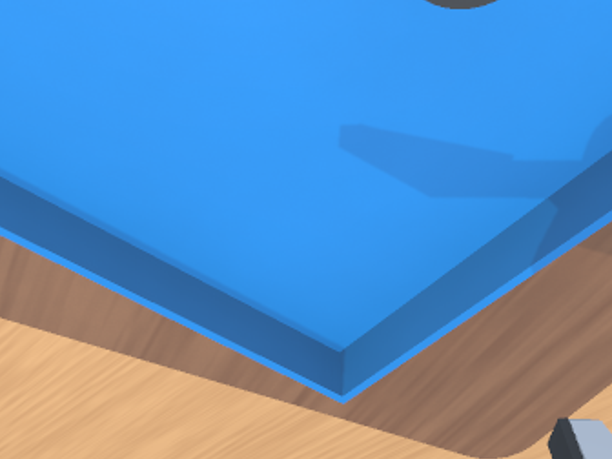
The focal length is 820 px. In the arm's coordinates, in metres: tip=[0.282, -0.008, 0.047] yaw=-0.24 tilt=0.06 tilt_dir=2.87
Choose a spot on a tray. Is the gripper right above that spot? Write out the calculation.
Tray: at (254, 37)
Going straight down, the gripper lands at: (251, 49)
Error right in the picture ≈ 0.000 m
Error up in the picture ≈ 0.003 m
Picture right, in the arm's axes = (cos(yaw), sin(yaw)) = (cos(-0.24), sin(-0.24)) = (0.971, -0.238)
Picture up, in the arm's axes = (-sin(yaw), cos(yaw)) = (0.238, 0.971)
Move = error right × picture right + error up × picture up = 0.000 × (0.971, -0.238) + 0.003 × (0.238, 0.971) = (0.001, 0.003) m
Goal = tip + move = (0.282, -0.008) + (0.001, 0.003) = (0.283, -0.005) m
Length of the move = √(0.001² + 0.003²) = 0.003 m
Lined up (within 0.02 m)? 0.003 < 0.02, so yes
